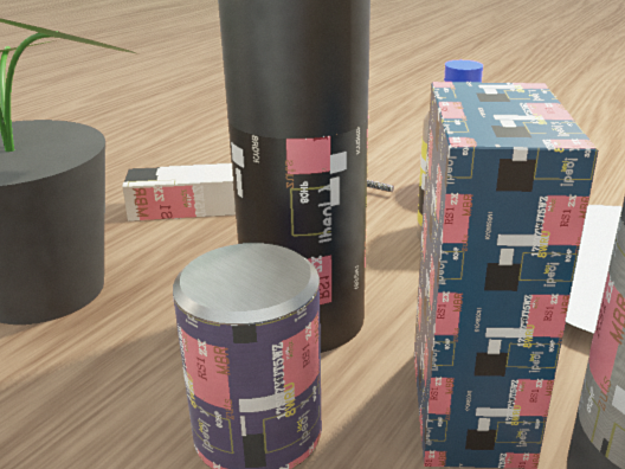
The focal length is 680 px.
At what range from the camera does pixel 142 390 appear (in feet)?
1.443

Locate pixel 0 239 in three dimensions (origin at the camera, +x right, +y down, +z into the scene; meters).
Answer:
(-0.203, 0.004, 0.460)

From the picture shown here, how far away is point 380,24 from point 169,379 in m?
1.153

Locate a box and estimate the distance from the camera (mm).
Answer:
(496, 268), 313 mm

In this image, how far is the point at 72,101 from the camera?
98.3 centimetres

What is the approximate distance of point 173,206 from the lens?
2.120 ft

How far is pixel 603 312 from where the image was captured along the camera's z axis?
317 mm

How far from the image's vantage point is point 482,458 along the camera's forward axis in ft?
1.213

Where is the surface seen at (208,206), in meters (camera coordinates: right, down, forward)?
(-0.097, -0.026, 0.650)

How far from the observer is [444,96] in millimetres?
349

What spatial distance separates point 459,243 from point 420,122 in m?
0.602

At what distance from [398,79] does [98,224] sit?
0.668 meters

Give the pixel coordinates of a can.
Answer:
[251, 358]

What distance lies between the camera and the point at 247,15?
1.209 feet

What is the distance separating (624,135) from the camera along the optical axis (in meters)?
0.833
